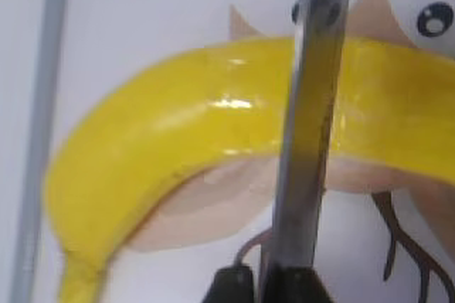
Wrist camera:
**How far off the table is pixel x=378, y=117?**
3.3 cm

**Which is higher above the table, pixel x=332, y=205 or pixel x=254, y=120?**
pixel x=254, y=120

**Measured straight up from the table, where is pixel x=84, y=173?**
3.3 cm

